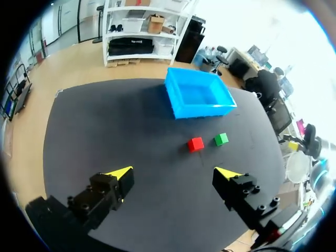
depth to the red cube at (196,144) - 27.9 centimeters
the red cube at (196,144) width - 4.5 centimeters
